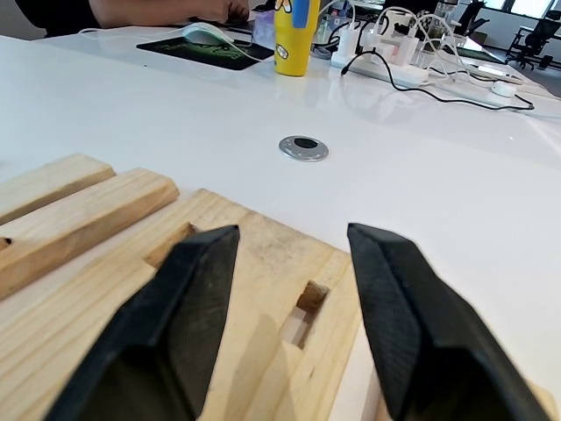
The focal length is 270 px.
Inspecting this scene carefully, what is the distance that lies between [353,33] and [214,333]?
0.737m

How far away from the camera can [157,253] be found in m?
0.154

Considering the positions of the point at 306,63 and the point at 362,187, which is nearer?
the point at 362,187

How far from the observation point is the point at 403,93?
21.75 inches

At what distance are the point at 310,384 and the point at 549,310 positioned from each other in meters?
0.188

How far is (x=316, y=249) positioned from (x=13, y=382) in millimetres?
147

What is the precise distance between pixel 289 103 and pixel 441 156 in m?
0.235

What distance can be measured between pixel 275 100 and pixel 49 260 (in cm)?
37.3

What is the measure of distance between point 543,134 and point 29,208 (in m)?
0.713

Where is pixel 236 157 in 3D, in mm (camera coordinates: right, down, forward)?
(-52, -70, 286)

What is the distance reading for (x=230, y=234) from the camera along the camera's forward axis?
0.298ft

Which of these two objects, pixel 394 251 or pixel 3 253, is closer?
pixel 394 251

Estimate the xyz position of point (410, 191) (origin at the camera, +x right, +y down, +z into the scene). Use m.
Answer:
(0.131, -0.032, 0.277)

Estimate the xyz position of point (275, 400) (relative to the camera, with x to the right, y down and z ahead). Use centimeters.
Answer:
(-0.3, 7.0, 10.5)

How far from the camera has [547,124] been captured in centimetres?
52.0

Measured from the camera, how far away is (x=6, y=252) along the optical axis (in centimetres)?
14.2

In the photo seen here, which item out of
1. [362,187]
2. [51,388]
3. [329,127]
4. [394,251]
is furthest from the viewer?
[329,127]

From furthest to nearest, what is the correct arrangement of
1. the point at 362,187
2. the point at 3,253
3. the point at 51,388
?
the point at 362,187 > the point at 3,253 > the point at 51,388

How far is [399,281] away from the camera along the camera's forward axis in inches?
2.46

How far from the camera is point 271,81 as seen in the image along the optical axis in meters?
0.504

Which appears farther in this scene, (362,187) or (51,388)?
(362,187)

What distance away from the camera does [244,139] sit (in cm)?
31.9

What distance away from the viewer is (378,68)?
0.602 meters
